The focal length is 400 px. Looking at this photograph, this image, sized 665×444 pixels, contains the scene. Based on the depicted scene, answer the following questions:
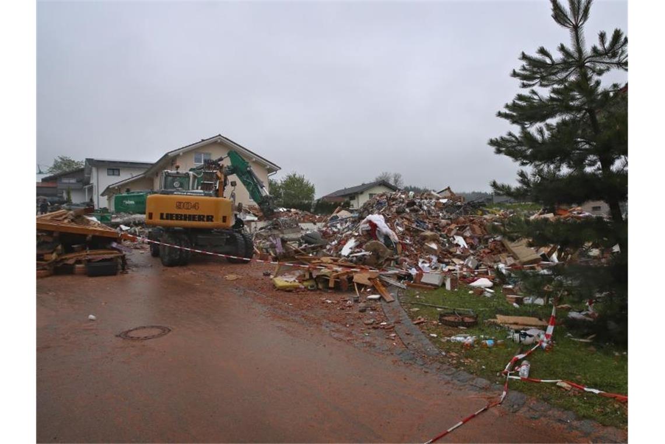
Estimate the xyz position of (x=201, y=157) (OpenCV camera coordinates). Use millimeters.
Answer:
(-9721, -4785, 29812)

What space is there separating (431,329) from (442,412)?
2.60 m

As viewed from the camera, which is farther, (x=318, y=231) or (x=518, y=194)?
(x=318, y=231)

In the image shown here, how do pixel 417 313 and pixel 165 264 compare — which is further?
pixel 165 264

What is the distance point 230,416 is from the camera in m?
3.60

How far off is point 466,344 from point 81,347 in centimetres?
521

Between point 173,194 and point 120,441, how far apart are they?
383 inches

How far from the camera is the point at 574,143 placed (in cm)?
500

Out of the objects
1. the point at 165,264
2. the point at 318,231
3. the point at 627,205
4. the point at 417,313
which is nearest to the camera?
the point at 627,205

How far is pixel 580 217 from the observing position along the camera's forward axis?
5.32 metres

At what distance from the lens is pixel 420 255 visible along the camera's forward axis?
12.8 metres

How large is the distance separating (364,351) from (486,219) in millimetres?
11772

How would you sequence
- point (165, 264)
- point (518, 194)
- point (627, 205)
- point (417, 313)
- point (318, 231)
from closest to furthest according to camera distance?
1. point (627, 205)
2. point (518, 194)
3. point (417, 313)
4. point (165, 264)
5. point (318, 231)

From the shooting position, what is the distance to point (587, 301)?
18.7 ft

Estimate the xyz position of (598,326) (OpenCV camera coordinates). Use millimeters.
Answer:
(3497, 1367, 5273)

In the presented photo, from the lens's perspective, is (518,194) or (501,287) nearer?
(518,194)

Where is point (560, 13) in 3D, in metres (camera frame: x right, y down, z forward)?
(2.86, -2.62, 5.04)

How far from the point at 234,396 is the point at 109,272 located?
26.8 feet

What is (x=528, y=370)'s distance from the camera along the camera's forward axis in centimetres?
448

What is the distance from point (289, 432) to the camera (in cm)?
337

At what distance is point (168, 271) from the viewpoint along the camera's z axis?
11453mm

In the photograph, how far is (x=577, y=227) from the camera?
4.93 meters

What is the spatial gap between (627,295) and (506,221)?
176 centimetres
